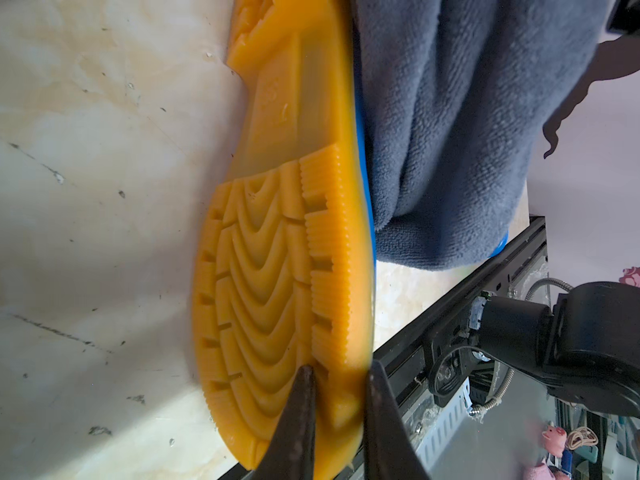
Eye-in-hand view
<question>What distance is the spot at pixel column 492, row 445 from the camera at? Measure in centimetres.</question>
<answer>35</answer>
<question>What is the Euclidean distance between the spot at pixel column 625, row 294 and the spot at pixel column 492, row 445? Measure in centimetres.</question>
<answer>25</answer>
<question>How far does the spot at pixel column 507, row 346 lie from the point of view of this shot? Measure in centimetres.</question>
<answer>26</answer>
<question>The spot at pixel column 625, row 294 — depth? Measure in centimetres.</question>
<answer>21</answer>
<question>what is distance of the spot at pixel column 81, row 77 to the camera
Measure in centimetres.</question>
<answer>10</answer>
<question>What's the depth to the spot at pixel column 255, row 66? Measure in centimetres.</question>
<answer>12</answer>
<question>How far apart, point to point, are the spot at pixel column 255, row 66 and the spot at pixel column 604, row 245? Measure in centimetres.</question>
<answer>64</answer>
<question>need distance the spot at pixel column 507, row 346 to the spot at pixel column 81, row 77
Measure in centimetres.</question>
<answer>36</answer>
